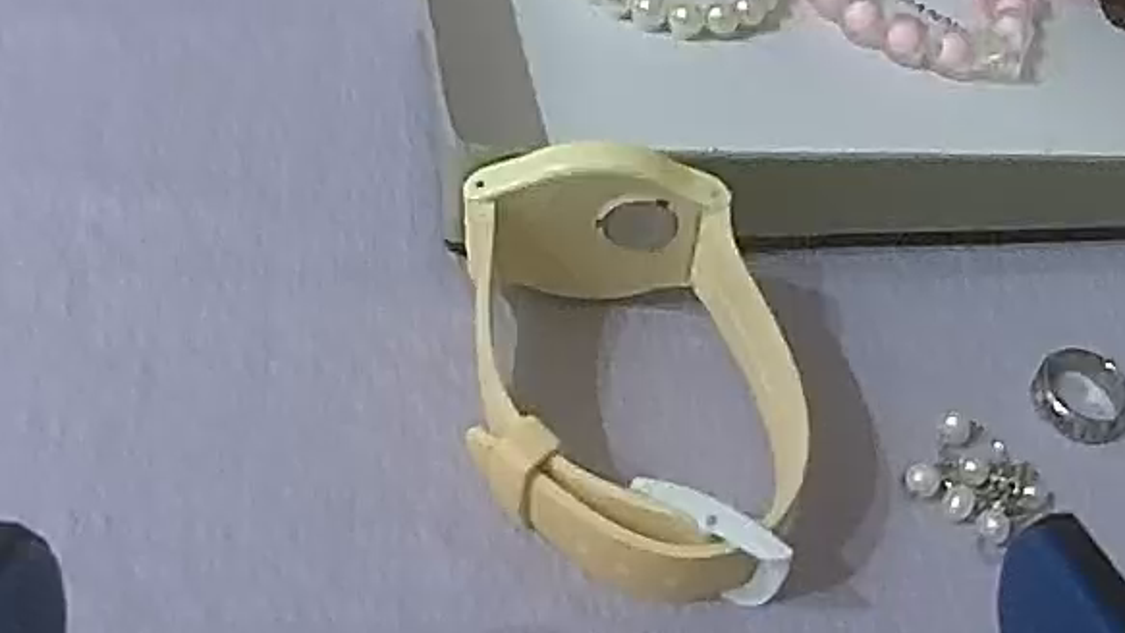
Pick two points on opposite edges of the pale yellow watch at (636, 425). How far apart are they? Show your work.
True size ≈ 7.7 cm
Edge pixels: (632, 146), (639, 598)
Size in the image = √((639 - 632)² + (598 - 146)²) = 452 px
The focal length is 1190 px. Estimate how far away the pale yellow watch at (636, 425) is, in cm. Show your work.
Distance = focal length · true size / size in the image = 1190 · 7.7 / 452 = 20.3 cm
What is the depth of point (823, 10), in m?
0.326
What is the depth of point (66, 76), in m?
0.274
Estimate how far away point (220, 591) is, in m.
0.176
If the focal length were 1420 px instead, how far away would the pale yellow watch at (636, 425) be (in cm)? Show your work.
Distance = focal length · true size / size in the image = 1420 · 7.7 / 452 = 24.2 cm
